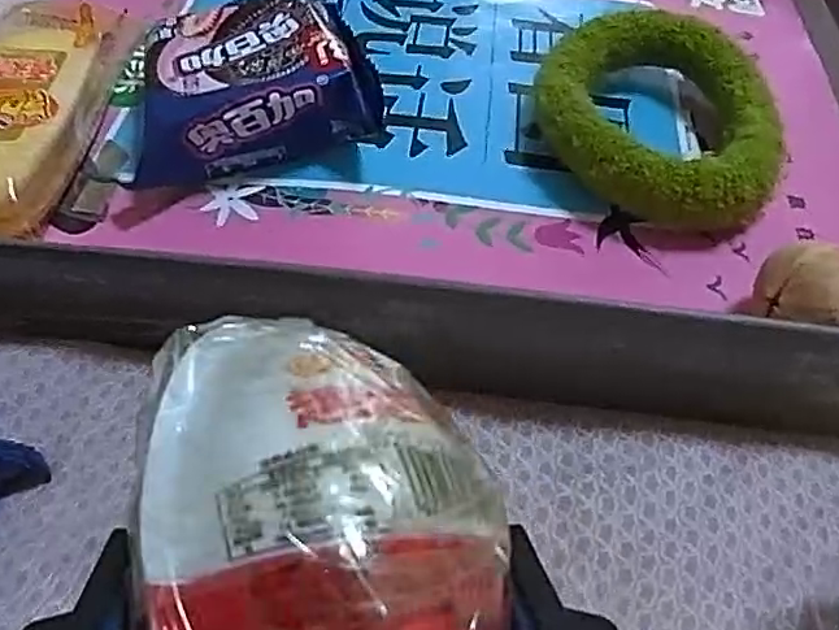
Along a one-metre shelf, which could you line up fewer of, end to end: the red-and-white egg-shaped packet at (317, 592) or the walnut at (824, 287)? the red-and-white egg-shaped packet
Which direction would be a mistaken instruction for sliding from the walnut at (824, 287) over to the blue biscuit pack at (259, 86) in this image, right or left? right
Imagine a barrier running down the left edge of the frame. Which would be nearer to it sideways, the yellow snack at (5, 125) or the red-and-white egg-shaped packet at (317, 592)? the yellow snack
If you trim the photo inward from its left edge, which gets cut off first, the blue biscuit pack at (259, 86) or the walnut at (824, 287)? the blue biscuit pack
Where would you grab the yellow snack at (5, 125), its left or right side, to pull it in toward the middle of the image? right
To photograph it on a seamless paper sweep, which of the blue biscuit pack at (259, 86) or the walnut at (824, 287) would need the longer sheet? the blue biscuit pack
